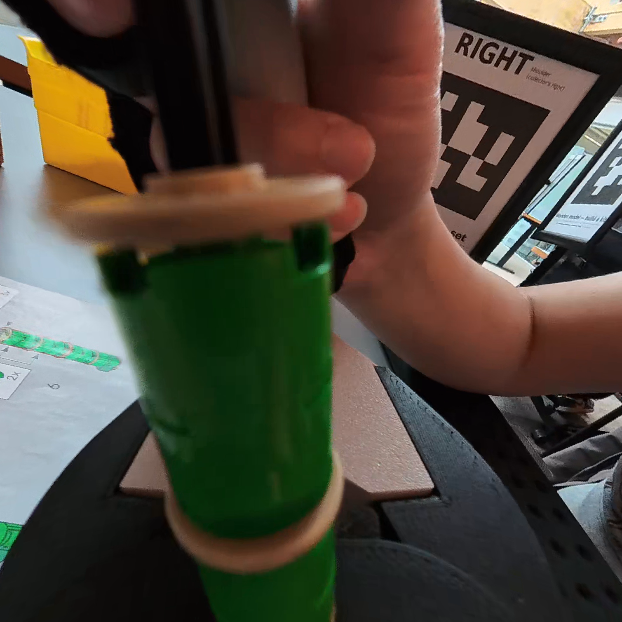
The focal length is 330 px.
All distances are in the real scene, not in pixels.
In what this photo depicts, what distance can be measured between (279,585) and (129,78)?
8.3cm

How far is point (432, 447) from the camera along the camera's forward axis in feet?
0.25

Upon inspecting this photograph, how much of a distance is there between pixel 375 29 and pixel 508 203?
545 mm

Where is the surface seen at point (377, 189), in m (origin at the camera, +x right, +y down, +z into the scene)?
(0.020, -0.039, 0.114)

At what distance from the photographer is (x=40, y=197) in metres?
0.29

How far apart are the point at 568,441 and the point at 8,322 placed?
2.07 metres

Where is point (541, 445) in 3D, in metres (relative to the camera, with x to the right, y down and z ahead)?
(1.127, 0.681, 1.708)

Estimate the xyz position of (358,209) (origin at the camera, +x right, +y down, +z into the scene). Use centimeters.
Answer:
(1.1, -2.4, 8.4)

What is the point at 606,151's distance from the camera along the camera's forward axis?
0.79 metres

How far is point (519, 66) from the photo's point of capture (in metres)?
0.47

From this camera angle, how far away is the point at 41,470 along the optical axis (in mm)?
61

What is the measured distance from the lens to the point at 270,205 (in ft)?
0.11

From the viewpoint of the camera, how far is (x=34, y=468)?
4.98 inches

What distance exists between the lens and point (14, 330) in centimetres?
17.3

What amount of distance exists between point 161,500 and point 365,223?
4.49 inches

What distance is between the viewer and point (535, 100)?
0.48 meters

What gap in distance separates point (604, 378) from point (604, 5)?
25.020 feet

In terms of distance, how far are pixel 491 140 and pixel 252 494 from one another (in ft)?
1.96
